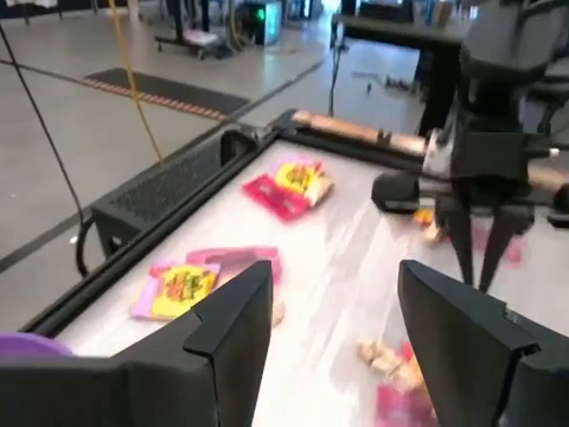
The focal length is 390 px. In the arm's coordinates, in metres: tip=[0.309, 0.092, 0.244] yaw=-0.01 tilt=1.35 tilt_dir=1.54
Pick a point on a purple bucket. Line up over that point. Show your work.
Purple bucket: pixel (0, 344)
Going straight down, the gripper lands: below the image
Gap right in the image ≈ -0.183 m
Gap up in the image ≈ 0.070 m
Image right, in the arm's axes = (cos(yaw), sin(yaw)) = (cos(-0.01), sin(-0.01)) = (1.000, -0.010)
Image up, in the arm's axes = (-sin(yaw), cos(yaw)) = (0.010, 1.000)
Move = gap right × image right + gap up × image up = -0.183 × (1.000, -0.010) + 0.070 × (0.010, 1.000) = (-0.182, 0.072) m
New position = tip + move = (0.309, 0.092) + (-0.182, 0.072) = (0.127, 0.164) m
Length of the move = √((-0.182)² + 0.072²) = 0.196 m
Lined up to begin with (within 0.02 m)? 0.196 ≥ 0.02, so no
